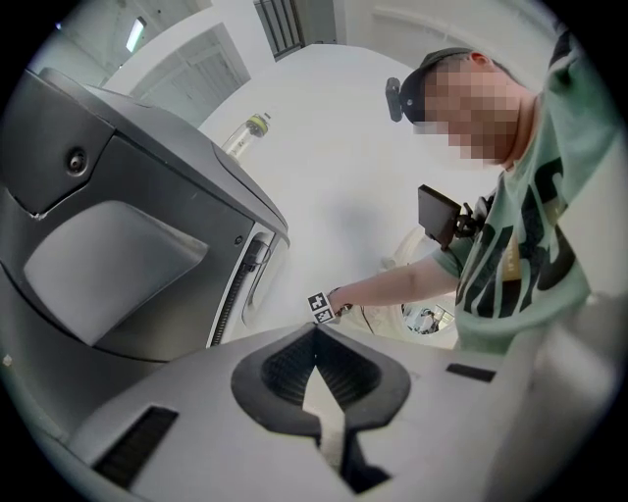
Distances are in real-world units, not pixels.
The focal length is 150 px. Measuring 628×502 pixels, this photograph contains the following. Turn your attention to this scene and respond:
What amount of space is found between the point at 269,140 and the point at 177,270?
1.072 metres

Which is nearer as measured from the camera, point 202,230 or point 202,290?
point 202,230

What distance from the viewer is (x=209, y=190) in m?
0.115

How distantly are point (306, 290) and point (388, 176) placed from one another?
0.708 meters

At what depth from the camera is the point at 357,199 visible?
0.688 meters

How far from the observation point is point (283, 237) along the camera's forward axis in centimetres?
33.8

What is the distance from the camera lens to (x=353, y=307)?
23.44 inches

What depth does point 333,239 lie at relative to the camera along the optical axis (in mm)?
684

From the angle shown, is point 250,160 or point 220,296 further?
point 250,160

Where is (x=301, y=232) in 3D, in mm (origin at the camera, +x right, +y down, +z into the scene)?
(-61, -87, 712)

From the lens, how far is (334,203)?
0.704 meters

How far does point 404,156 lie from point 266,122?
758 millimetres

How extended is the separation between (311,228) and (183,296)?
1.996 ft

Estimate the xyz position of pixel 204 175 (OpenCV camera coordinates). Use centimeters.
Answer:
(-9.7, -6.7, 10.4)

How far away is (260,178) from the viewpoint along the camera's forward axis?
2.619 ft

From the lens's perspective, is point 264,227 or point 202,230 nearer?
point 202,230

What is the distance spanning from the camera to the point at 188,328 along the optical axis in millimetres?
159
